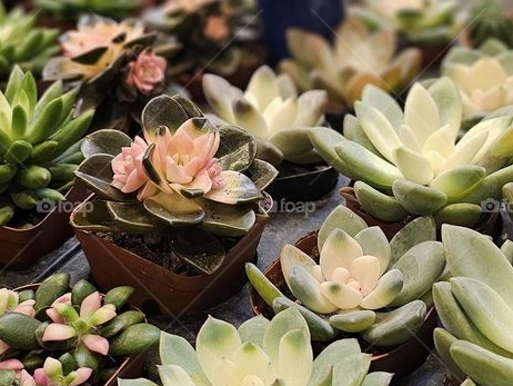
How far does the camera sit from the brown plastic pot seen at (163, 279)? (Unit: cm) Tell me briefly. Somewhere near 63.9 centimetres.
